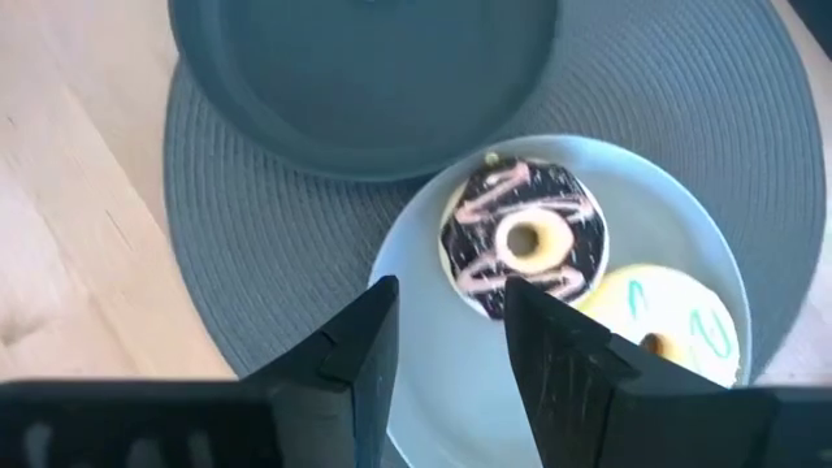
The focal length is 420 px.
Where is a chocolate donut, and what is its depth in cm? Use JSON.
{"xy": [521, 199], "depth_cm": 20.1}
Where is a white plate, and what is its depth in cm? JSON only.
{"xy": [458, 427], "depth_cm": 21.8}
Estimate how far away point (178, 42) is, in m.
0.204
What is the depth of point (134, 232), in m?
0.223
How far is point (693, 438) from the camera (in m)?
0.044
